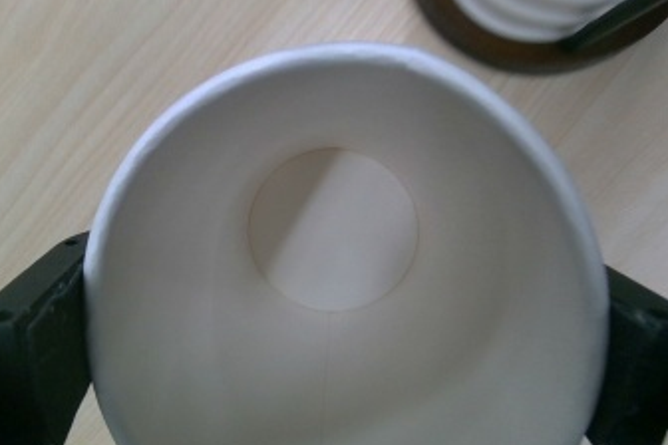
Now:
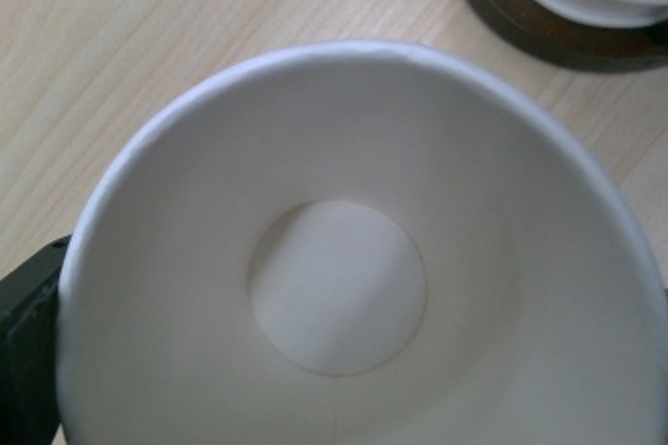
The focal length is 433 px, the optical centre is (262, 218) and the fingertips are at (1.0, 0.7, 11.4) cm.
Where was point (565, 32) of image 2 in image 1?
[497, 44]
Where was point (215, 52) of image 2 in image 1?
[218, 55]
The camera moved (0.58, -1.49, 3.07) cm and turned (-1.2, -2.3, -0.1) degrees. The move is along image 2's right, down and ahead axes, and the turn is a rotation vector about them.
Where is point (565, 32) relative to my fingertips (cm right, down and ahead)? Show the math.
In image 1: (497, 44)
Lens distortion: small
Without the rotation = (497, 44) rotated by (1.2, 2.3, 0.1) degrees = (523, 30)
Parallax in x = 523 − 565 = -42 px
Pixels from centre = 523 − 262 = 261 px
Depth = (focal length × move right − pixels from centre × move ahead) / parallax = (433 × 0.58 − 261 × 3.07) / (-42) = (251.14 − 801.27) / (-42) = -550.13 / (-42) = 13.1 cm
Right of the camera ≈ 9.3 cm
Down from the camera ≈ -5.7 cm
From the fingertips = (right, down, depth) − fingertips = (9.3, -5.7, 13.1) − (1.0, 0.7, 11.4) = (8.3, -6.4, 1.7) cm
Would closing now pinch that exact spot? no
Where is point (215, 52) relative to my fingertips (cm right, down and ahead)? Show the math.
In image 1: (218, 55)
Lens distortion: small
Without the rotation = (218, 55) rotated by (1.2, 2.3, 0.1) degrees = (236, 45)
Parallax in x = 236 − 215 = 21 px
Pixels from centre = 236 − 262 = -26 px
Depth = (focal length × move right − pixels from centre × move ahead) / parallax = (433 × 0.58 − (-26) × 3.07) / 21 = (251.14 − (-79.82)) / 21 = 330.96 / 21 = 15.8 cm
Right of the camera = (x − centre x) × depth / focal length = (215 − 262) × 15.8 / 433 = -1.7 cm
Down from the camera = (y − centre y) × depth / focal length = (52 − 218) × 15.8 / 433 = -6.1 cm
From the fingertips = (right, down, depth) − fingertips = (-1.7, -6.1, 15.8) − (1.0, 0.7, 11.4) = (-2.7, -6.8, 4.4) cm
Would closing now pinch that exact spot? no
